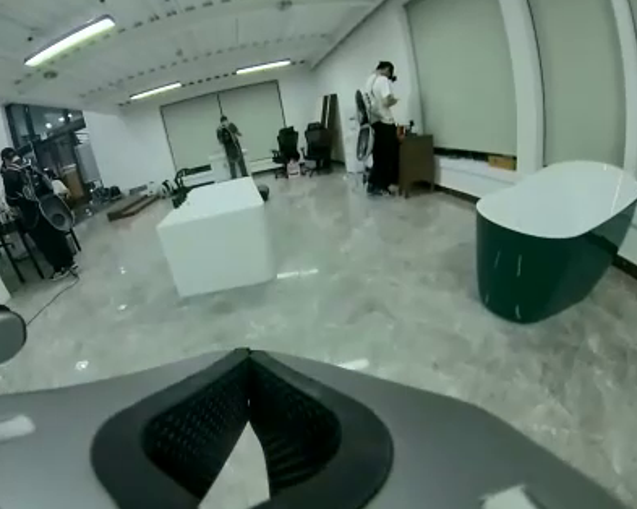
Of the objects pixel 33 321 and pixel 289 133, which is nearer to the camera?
pixel 33 321

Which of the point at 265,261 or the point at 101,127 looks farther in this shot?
the point at 101,127

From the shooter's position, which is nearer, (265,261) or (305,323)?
(305,323)

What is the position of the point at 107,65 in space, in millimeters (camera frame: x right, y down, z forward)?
(-3125, -3004, 2236)

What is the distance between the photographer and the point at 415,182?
3.409m

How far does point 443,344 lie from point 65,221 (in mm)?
3550

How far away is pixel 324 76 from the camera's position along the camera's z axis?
494.5 cm

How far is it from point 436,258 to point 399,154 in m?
1.673

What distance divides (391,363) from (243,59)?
5247 mm

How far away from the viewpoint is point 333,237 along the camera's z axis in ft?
7.490

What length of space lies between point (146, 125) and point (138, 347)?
17.426ft

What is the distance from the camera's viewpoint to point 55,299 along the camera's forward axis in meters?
1.496

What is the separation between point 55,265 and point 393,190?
4.372m

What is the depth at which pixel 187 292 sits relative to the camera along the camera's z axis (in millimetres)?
1573

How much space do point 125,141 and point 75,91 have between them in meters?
1.684

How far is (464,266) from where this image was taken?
165.9 centimetres

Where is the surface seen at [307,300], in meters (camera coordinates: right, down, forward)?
(-0.064, 0.283, 1.512)

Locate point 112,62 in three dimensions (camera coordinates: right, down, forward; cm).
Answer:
(-300.9, -302.0, 222.9)

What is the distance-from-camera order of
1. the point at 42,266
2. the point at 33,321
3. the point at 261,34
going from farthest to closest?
the point at 261,34, the point at 42,266, the point at 33,321

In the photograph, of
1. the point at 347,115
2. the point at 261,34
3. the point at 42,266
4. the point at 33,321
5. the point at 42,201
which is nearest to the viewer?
the point at 33,321

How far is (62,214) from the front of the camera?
5.828ft

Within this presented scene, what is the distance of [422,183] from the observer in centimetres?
343.3

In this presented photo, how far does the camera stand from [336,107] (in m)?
5.084
